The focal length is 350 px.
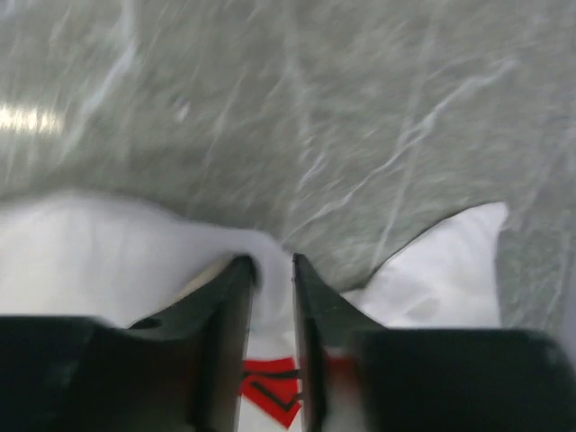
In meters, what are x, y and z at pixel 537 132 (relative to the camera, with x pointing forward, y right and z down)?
(0.431, 0.311, -0.106)

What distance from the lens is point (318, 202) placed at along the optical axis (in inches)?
11.44

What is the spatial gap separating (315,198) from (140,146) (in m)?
0.14

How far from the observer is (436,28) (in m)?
0.32

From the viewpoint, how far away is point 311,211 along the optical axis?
0.29 meters

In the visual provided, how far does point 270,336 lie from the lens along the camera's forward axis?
0.950 ft

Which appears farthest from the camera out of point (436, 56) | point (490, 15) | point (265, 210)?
point (490, 15)

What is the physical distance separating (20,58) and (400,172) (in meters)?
0.29

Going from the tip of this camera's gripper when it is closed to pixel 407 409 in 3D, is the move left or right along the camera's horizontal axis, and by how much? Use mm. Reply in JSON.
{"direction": "right", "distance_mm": 16}

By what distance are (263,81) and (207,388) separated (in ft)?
0.72

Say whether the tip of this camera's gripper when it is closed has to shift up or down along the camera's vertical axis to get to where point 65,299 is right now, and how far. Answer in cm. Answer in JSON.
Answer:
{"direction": "down", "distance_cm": 3.1}

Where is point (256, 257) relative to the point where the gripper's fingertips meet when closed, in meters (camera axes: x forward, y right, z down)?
(0.123, -0.018, 0.013)

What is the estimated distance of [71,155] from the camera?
0.664ft

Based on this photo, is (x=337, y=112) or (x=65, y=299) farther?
(x=337, y=112)

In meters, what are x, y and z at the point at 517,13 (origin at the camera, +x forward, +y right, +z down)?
(0.373, 0.247, -0.220)

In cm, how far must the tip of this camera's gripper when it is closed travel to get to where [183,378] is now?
9.1

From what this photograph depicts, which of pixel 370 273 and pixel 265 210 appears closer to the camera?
pixel 265 210

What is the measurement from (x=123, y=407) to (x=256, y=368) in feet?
0.86

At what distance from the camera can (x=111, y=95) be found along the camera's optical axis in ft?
0.68

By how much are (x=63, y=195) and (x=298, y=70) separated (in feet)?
0.59

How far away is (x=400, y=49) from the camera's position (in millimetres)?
306

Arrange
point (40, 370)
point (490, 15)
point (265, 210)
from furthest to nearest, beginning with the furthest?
point (490, 15) → point (265, 210) → point (40, 370)

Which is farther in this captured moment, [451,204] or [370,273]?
[451,204]

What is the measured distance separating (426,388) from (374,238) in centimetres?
30.6

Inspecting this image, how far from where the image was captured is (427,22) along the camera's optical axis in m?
0.31

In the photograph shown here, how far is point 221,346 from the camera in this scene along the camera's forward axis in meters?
0.09

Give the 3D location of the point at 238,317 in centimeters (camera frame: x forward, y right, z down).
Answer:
(12.2, -1.7, 3.4)
